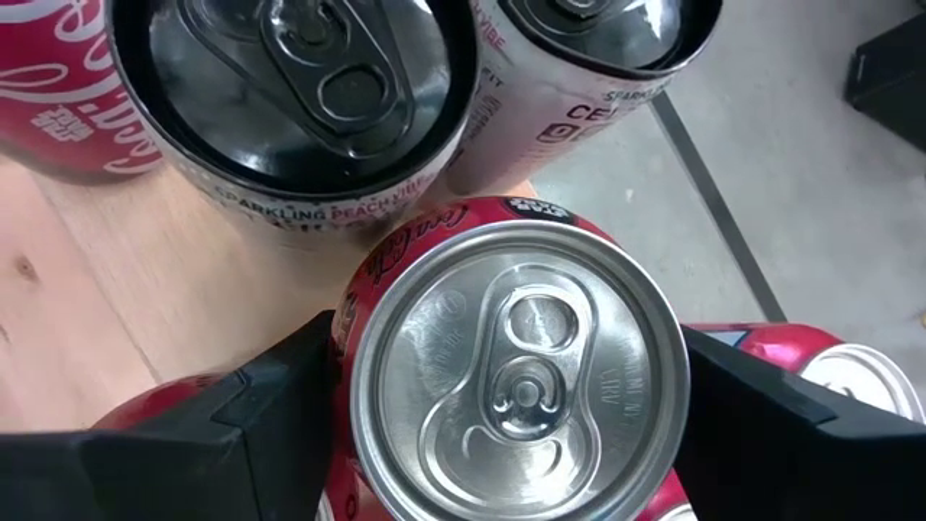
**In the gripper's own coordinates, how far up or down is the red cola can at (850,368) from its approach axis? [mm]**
down by 23

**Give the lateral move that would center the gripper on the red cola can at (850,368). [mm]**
right by 104

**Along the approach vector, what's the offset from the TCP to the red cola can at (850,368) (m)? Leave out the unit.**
0.021

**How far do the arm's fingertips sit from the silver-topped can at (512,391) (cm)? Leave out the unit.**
3.6

